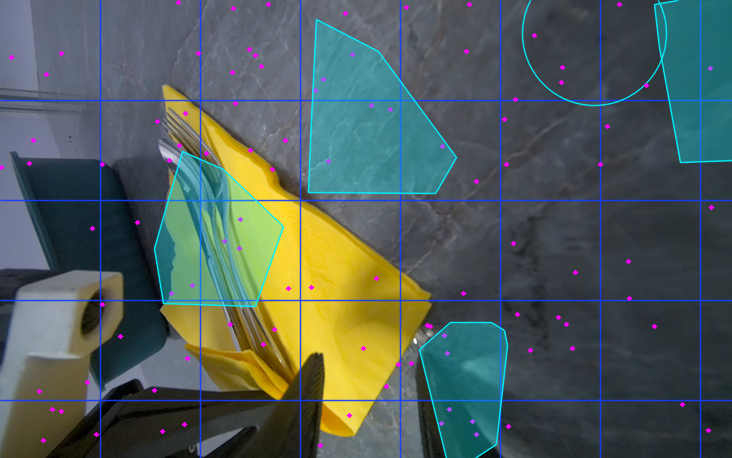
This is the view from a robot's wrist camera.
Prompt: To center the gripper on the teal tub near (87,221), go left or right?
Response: left

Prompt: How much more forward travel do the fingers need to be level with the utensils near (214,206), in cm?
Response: 7.9

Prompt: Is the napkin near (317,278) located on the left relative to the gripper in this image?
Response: Yes

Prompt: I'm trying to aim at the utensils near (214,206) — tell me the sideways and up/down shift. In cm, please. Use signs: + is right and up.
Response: (-9.0, 2.6)

